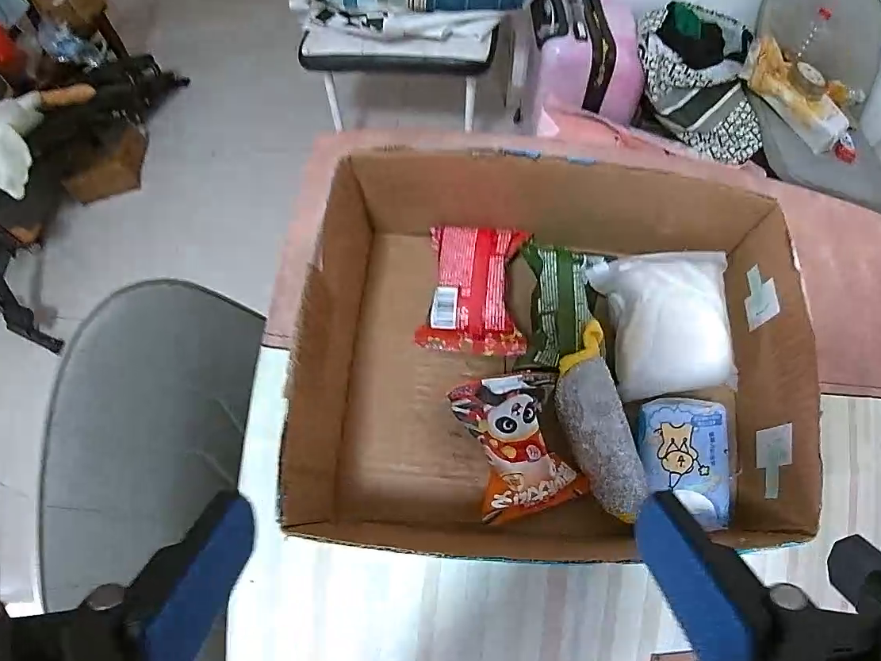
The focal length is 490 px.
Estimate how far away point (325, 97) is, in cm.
139.9
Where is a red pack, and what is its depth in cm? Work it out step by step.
Location: (469, 317)
Edge pixels: (470, 350), (476, 227)
Size in the image = √((476 - 470)² + (350 - 227)²) = 123 px
Physical size ≈ 9.8 cm
Distance from the camera = focal length · physical size / size in the image = 490 · 9.8 / 123 = 39.0 cm
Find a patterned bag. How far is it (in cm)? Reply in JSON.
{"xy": [702, 105], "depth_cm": 84.9}
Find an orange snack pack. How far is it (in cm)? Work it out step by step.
Location: (499, 410)
Edge pixels: (499, 376), (538, 511)
Size in the image = √((538 - 499)² + (511 - 376)²) = 141 px
Physical size ≈ 10.0 cm
Distance from the camera = focal length · physical size / size in the image = 490 · 10.0 / 141 = 34.8 cm
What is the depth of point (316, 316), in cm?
30.1
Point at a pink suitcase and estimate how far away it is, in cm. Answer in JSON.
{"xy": [587, 63], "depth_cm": 81.7}
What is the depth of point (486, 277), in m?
0.359
